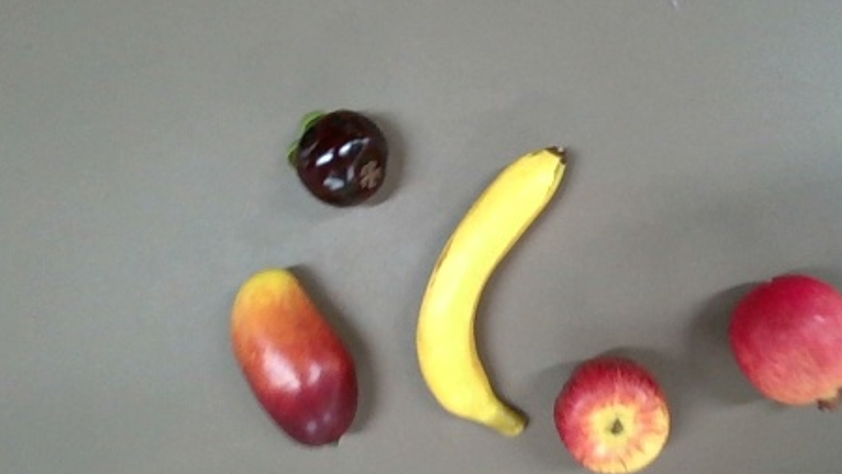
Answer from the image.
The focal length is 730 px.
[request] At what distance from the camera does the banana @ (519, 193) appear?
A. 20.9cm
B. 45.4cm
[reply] B
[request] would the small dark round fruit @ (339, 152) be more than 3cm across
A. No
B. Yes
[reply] B
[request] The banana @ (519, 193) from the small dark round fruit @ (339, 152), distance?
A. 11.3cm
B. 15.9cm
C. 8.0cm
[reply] A
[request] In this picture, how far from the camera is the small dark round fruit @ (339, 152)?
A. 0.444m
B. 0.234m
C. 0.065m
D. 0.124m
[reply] A
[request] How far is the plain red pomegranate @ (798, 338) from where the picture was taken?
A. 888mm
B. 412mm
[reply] B
